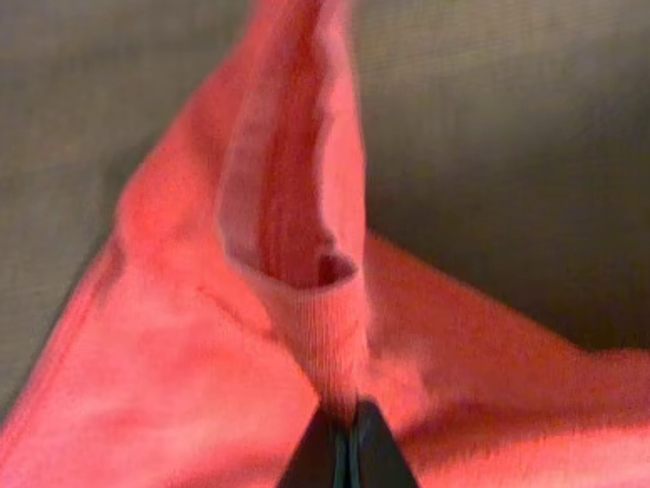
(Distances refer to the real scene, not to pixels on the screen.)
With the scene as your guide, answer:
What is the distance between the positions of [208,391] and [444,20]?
183mm

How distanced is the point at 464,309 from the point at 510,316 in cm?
1.9

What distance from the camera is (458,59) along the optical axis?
227 mm

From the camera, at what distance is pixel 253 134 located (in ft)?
0.738

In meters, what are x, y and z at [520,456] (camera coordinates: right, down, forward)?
(0.072, 0.078, 0.196)

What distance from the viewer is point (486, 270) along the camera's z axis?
0.739ft

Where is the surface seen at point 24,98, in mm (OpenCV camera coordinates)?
(-128, -63, 237)

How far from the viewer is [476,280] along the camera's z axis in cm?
22.6

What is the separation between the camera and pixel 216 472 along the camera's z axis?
222 millimetres

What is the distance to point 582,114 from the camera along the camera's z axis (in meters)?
0.224

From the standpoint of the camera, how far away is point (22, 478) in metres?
0.230

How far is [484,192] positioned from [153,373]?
0.513 feet

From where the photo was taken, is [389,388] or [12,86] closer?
[389,388]

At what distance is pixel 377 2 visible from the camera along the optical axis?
229 mm

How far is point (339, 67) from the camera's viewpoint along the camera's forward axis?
22.5 centimetres

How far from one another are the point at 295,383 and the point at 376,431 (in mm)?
145

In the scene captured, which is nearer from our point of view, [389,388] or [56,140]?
[389,388]

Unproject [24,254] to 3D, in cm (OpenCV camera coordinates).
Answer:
(-12.7, 0.4, 23.7)

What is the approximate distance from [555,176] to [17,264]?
231 mm

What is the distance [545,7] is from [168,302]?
0.202 meters
